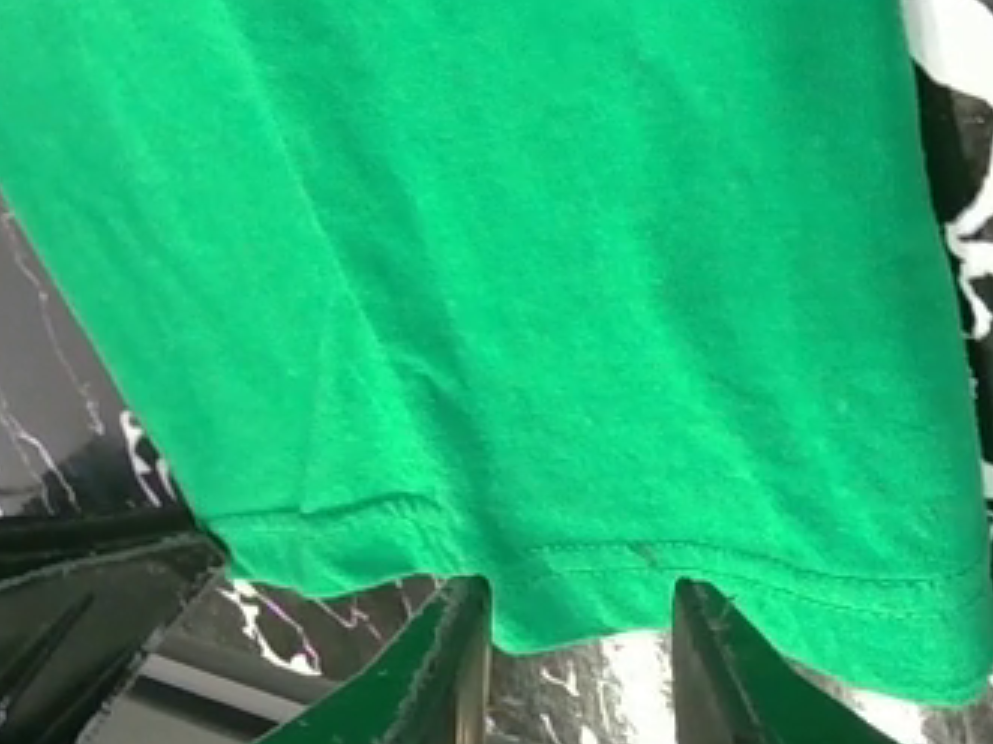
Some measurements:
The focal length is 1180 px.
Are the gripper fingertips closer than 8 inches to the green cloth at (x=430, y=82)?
Yes
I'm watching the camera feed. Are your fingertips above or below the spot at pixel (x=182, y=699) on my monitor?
Above
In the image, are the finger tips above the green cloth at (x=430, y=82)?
No
